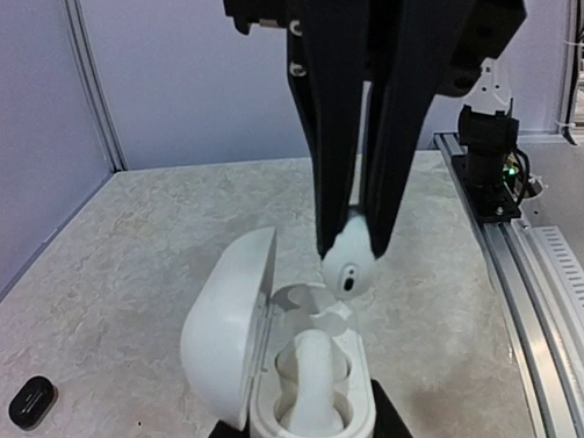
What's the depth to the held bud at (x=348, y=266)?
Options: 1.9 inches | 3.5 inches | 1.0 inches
3.5 inches

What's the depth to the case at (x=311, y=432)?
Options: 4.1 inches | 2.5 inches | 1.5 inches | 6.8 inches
2.5 inches

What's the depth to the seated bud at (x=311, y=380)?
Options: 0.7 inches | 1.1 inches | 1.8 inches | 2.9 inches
2.9 inches

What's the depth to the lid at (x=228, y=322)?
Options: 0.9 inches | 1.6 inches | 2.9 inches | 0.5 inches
2.9 inches

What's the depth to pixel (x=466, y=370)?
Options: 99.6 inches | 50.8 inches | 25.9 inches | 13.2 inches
13.2 inches

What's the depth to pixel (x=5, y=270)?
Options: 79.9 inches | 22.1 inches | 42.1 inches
22.1 inches

